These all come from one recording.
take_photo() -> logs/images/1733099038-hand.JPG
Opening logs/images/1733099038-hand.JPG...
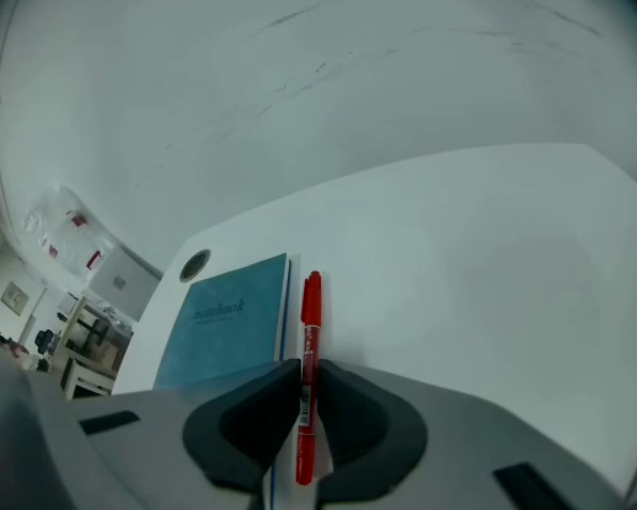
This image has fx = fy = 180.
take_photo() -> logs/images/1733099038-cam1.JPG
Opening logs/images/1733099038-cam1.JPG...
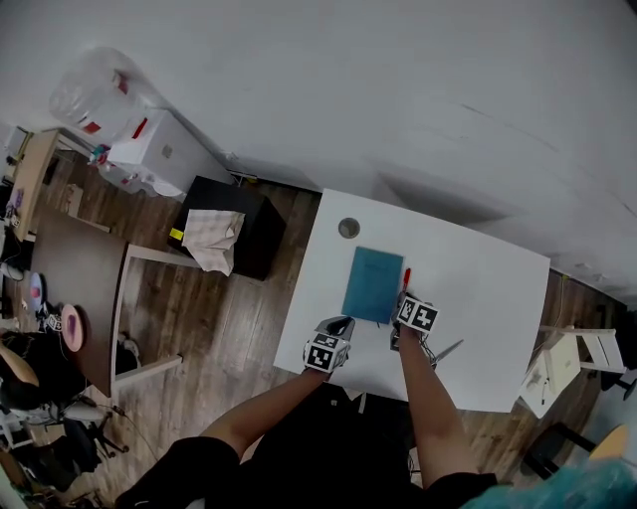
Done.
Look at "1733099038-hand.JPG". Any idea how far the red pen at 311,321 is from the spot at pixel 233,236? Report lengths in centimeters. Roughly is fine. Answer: 22
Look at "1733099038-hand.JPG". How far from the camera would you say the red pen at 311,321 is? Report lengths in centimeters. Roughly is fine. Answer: 13
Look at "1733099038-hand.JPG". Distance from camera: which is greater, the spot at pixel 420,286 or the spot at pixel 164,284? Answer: spot at pixel 164,284
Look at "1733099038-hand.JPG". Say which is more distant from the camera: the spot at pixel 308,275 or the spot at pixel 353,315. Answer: spot at pixel 308,275
